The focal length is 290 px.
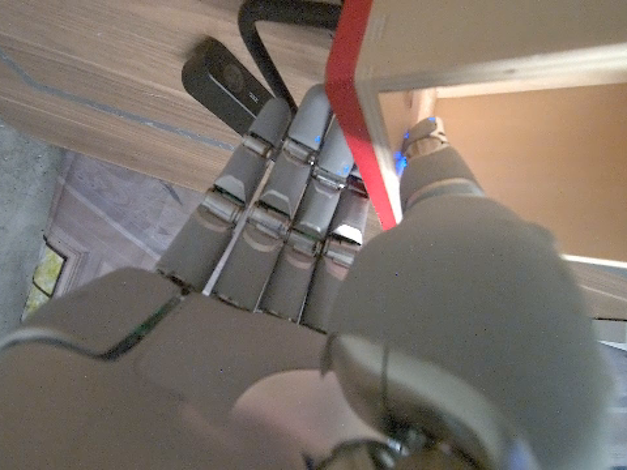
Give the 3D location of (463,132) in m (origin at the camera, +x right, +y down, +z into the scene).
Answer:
(0.088, -0.056, 0.182)

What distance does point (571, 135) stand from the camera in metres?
0.160

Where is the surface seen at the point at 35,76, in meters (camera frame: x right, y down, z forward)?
(-0.348, -0.183, 0.342)

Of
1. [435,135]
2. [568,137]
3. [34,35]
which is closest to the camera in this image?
[435,135]

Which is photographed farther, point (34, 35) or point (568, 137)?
point (34, 35)

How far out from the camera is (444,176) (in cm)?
8.3

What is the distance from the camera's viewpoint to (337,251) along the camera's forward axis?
0.119 metres

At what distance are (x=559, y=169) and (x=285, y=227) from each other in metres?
0.145

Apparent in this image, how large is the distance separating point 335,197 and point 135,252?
0.593 meters

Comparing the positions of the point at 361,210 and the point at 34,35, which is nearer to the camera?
the point at 361,210

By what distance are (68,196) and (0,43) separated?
1.199ft

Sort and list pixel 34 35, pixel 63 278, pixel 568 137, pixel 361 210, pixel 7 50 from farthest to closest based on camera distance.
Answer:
pixel 63 278 > pixel 7 50 > pixel 34 35 > pixel 568 137 > pixel 361 210

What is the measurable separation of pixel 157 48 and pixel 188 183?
359 mm

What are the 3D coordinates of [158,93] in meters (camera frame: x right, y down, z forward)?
(-0.171, -0.143, 0.310)

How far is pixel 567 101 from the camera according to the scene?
0.164 metres

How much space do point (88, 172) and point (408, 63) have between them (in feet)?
2.430

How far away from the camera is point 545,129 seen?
0.542 ft

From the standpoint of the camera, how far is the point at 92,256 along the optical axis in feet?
1.865

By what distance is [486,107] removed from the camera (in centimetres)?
18.0

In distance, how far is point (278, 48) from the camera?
21.9 cm

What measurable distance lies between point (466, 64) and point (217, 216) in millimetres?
83

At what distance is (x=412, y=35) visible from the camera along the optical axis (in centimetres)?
7.5

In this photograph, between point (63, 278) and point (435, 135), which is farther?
point (63, 278)
